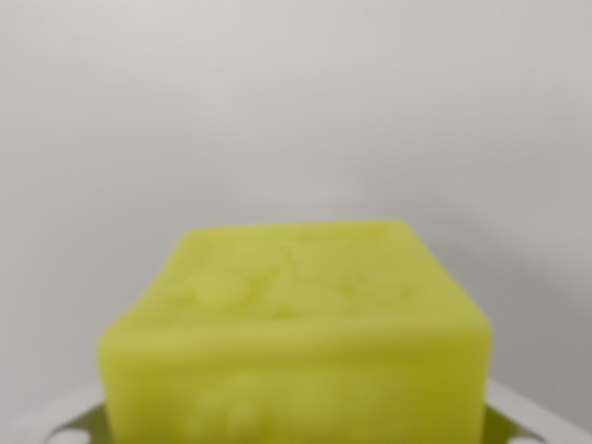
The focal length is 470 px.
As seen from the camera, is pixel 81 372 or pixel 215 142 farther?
pixel 81 372

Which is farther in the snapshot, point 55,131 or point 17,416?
point 17,416

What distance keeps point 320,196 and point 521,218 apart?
0.07 m

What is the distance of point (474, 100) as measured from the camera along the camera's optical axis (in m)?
0.14

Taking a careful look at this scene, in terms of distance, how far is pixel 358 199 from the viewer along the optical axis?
0.501 ft

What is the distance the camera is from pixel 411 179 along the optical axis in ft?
0.49

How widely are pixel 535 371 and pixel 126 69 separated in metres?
0.17

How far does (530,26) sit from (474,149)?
38 millimetres

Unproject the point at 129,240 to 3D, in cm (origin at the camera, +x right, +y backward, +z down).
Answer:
(-5.8, -15.8, 0.6)

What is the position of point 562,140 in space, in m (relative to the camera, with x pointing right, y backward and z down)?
(0.081, -0.146, -0.026)

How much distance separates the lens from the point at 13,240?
0.520 feet

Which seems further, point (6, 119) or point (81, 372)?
point (81, 372)

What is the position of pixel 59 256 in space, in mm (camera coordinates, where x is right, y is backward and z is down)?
(-83, -160, 11)

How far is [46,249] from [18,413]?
0.07m

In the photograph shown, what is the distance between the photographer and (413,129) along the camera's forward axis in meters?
0.15

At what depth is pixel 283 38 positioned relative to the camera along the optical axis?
14.0cm

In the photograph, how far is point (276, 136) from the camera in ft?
0.49

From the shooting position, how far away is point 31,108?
14.7 cm

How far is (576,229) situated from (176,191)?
131 millimetres

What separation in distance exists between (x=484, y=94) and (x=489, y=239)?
4.7 cm

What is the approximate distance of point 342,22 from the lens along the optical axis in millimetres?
138
